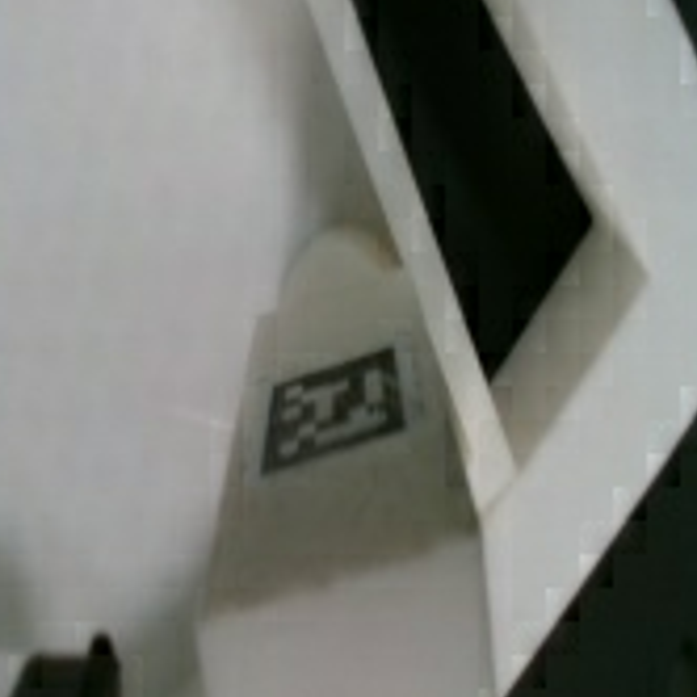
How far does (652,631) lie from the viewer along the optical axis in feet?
0.57

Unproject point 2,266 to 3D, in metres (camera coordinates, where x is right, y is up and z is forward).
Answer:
(-0.077, 0.010, 0.149)

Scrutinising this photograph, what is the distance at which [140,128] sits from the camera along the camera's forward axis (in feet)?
0.47

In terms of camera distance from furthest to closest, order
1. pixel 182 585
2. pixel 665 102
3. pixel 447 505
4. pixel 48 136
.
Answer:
pixel 182 585, pixel 48 136, pixel 665 102, pixel 447 505

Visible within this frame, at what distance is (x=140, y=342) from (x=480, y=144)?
81 mm

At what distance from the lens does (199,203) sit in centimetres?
14.8

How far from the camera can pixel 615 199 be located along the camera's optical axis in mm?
125

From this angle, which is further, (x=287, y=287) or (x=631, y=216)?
(x=287, y=287)

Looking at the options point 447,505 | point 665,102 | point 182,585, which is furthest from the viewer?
point 182,585

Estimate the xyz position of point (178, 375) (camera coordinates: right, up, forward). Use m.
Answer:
(-0.040, -0.004, 0.155)

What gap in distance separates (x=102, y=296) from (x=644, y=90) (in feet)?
0.38

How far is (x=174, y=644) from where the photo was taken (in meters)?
0.17

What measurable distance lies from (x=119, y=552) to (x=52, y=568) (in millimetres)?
16

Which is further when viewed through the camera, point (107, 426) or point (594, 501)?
point (107, 426)

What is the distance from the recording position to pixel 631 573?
16.9 centimetres

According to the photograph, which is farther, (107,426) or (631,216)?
(107,426)

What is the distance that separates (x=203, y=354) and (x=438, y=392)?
0.253ft

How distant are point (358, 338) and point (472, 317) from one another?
0.152 feet

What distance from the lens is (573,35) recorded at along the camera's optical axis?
119 mm

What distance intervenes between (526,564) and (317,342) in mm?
54

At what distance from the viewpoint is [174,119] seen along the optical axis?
0.474 feet

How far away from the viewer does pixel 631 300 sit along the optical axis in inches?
5.09

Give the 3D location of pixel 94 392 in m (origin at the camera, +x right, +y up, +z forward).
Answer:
(-0.059, -0.006, 0.155)
